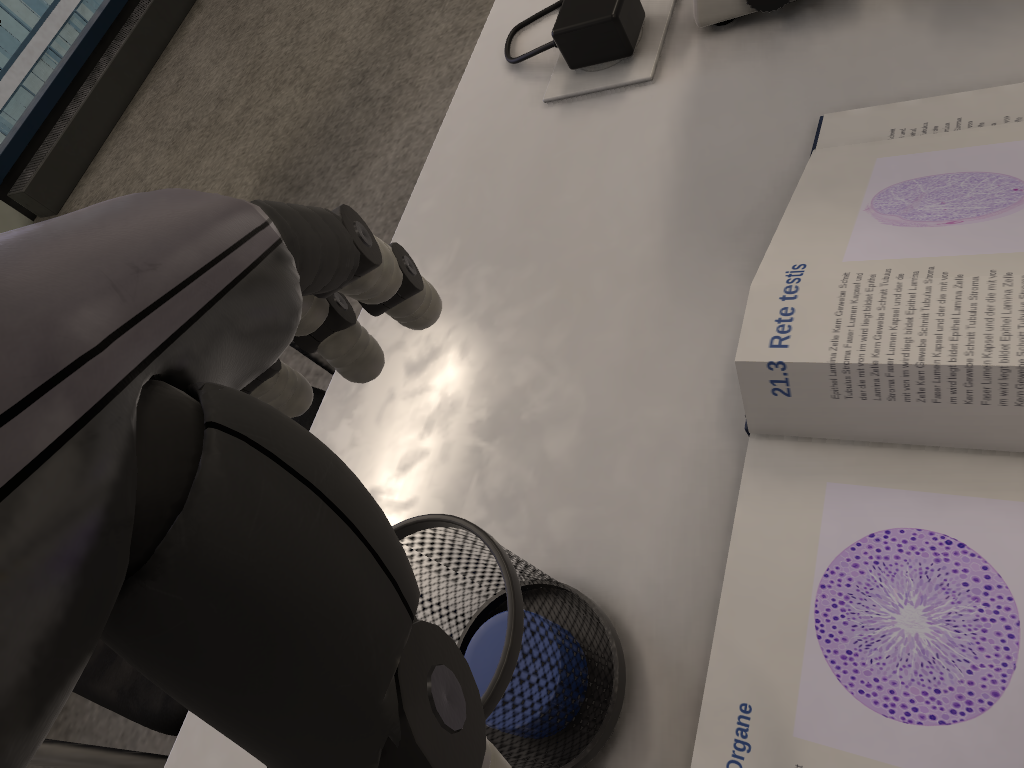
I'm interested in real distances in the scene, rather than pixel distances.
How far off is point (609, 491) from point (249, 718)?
288 mm

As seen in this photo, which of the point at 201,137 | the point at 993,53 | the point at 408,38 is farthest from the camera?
the point at 201,137

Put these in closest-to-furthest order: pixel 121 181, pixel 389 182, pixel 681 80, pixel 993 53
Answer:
pixel 993 53 → pixel 681 80 → pixel 389 182 → pixel 121 181

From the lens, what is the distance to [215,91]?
289.1 centimetres

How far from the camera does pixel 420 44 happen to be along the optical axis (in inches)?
88.75

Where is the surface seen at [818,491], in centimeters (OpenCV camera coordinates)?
(11.5, 4.0, 27.9)

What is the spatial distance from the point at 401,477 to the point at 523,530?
0.300ft

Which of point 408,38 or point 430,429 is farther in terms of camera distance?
point 408,38

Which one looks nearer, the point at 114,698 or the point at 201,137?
the point at 114,698

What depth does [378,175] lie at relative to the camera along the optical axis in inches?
79.29

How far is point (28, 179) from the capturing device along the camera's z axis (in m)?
3.010

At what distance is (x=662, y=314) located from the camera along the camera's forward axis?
0.391 meters

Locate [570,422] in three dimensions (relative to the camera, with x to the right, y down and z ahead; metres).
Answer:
(0.030, 0.020, 0.387)

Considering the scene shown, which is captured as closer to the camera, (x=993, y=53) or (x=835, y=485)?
(x=835, y=485)

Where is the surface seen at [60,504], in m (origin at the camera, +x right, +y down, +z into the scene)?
(-0.034, 0.009, 0.056)

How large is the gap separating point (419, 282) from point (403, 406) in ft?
0.872

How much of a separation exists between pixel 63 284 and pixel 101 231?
1.7 centimetres

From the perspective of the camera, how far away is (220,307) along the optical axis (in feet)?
0.301

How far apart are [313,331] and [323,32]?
282.0 cm

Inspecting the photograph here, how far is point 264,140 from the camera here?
8.092 ft

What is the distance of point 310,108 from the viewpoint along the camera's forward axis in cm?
241.3

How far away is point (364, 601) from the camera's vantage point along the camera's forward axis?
81 millimetres

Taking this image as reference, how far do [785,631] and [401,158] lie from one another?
6.260ft
